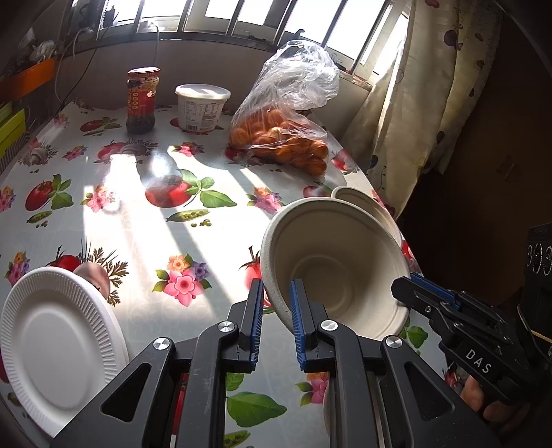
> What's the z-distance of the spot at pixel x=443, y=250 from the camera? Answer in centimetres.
72.3
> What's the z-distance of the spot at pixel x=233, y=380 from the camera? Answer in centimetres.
15.0
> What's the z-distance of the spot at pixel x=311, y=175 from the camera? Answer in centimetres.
40.6
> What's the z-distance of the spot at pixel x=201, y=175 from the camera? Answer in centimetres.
30.6
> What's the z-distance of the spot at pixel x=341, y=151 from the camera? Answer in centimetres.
46.1
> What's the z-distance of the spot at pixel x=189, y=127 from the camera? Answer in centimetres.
37.7
